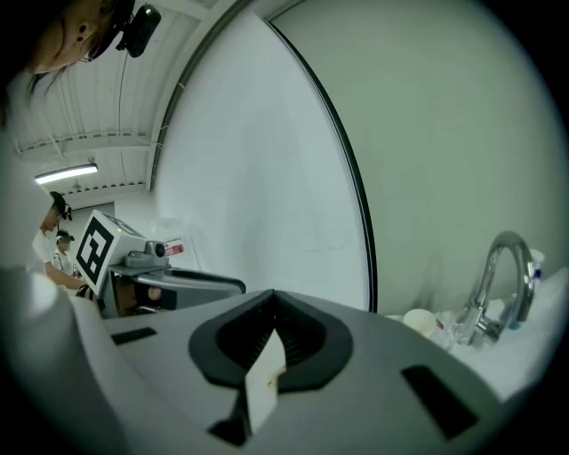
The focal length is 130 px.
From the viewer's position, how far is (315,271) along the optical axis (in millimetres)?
354

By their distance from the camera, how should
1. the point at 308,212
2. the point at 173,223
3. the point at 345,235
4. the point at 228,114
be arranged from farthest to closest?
the point at 173,223 > the point at 228,114 > the point at 308,212 > the point at 345,235

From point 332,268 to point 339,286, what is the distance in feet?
0.17

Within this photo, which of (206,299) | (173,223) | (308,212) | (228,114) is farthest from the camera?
(173,223)

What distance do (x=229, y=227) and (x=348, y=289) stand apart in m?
0.50

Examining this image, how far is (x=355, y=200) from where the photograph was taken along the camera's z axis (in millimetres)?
283

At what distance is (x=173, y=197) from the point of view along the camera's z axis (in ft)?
3.61

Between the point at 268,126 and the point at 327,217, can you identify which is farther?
the point at 268,126

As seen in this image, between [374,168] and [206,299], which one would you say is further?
[374,168]

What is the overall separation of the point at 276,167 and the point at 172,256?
33.79 inches

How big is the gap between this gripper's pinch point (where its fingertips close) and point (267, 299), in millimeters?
13

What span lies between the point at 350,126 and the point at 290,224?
37.2 centimetres

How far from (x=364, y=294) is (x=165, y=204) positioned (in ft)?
6.94

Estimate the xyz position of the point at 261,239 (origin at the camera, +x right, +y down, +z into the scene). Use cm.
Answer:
(-7.2, 4.3, 45.6)

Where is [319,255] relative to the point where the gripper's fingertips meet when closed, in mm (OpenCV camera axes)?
(103, 22, 233)

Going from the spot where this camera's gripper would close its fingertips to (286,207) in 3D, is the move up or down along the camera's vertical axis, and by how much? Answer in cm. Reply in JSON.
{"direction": "up", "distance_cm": 10.8}

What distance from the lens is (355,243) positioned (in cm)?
28.0

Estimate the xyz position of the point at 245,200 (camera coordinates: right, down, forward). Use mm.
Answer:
(-134, -96, 471)

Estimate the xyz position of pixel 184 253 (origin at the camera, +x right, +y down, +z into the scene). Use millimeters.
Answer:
(-680, 185, 800)

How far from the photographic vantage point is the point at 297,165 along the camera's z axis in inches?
13.14

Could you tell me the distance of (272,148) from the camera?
36.8 cm

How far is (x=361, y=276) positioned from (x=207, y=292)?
313mm

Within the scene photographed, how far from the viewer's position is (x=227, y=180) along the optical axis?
1.713 feet

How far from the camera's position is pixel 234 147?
0.47m

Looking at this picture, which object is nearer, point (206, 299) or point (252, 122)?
point (206, 299)

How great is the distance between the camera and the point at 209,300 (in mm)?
104

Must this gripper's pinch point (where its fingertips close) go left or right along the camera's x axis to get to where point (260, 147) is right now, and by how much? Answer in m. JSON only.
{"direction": "left", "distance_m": 0.063}
